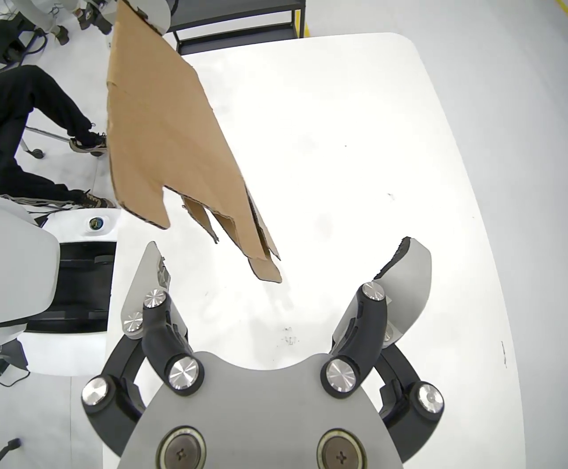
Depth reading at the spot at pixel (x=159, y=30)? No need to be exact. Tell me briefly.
Roughly 18 cm from the viewpoint.
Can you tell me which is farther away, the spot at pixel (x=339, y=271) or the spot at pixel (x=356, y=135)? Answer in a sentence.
The spot at pixel (x=356, y=135) is more distant.
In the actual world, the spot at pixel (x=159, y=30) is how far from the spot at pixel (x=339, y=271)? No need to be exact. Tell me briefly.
Roughly 34 cm.
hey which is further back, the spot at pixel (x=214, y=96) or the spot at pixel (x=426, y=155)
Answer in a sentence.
I'd go with the spot at pixel (x=214, y=96).
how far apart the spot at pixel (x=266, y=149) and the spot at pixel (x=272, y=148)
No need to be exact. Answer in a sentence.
I get 1 cm.
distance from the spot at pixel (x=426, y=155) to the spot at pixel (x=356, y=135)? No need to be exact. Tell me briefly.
13 cm or so.
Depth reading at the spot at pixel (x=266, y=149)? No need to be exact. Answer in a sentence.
I'd say 39 cm.
